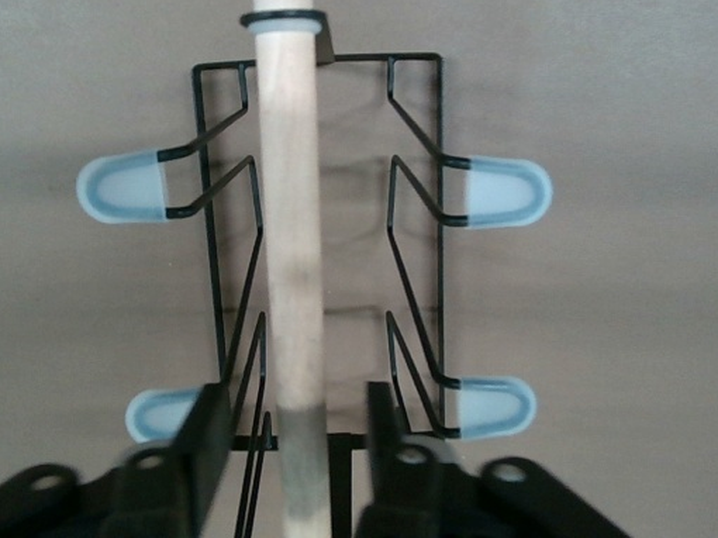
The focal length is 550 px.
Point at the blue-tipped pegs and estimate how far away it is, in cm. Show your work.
Position in the image: (503, 190)
Endpoints: (465, 192), (552, 192)
Span in pixels = 552 − 465 = 87 px
Actual span ≈ 2.5 cm
Distance from the camera = focal length × actual span / span in pixels = 550 × 2.5 / 87 = 15.8 cm
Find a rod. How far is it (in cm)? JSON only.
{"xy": [290, 214], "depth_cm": 13.0}
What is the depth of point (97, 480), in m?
0.117
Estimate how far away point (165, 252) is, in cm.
31.7
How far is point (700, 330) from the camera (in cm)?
31.8
